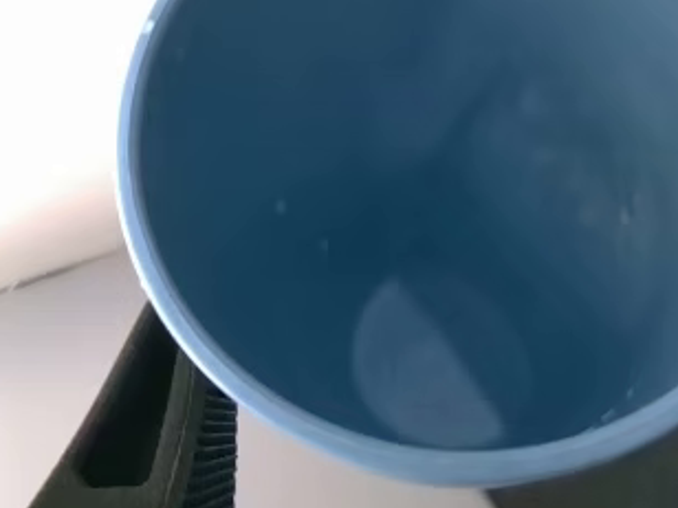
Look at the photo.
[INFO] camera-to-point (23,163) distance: 517 millimetres.
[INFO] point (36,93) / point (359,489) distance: 339 millimetres.
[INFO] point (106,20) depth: 449 millimetres.
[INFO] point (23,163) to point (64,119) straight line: 49 millimetres.
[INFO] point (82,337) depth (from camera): 576 millimetres.
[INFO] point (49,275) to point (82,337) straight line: 70 millimetres.
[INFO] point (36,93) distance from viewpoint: 476 millimetres.
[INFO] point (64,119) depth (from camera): 498 millimetres.
